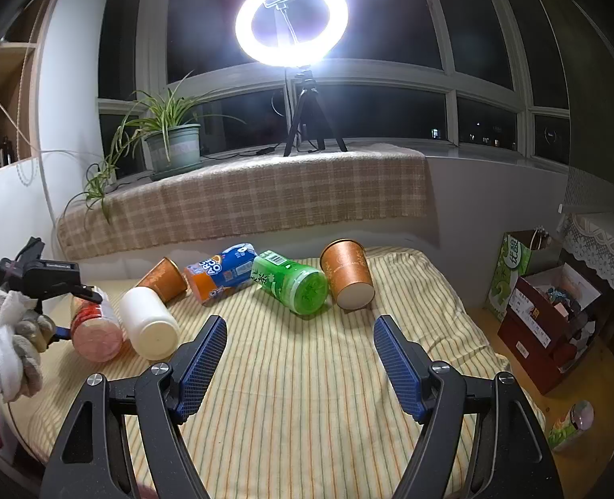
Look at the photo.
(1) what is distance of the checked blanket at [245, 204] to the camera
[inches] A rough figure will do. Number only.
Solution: 17
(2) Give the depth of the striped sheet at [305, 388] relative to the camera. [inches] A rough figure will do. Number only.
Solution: 9
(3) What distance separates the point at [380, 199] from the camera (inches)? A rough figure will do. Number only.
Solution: 18
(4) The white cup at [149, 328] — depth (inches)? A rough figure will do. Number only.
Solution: 9
